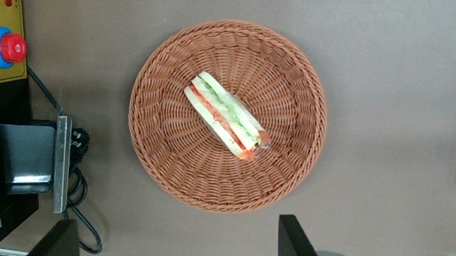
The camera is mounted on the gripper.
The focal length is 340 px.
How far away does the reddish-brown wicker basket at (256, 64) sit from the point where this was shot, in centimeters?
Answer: Depth: 53.3 cm.
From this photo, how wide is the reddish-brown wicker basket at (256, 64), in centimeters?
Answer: Roughly 29.3 cm.
